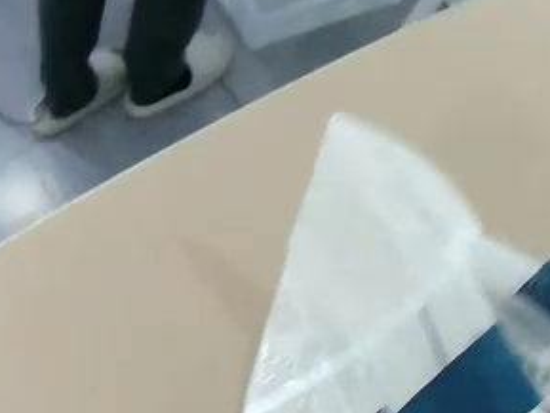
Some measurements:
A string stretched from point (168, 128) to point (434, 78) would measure one hundred seven centimetres.
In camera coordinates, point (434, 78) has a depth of sixty-five centimetres.
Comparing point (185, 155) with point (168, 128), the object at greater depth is point (168, 128).
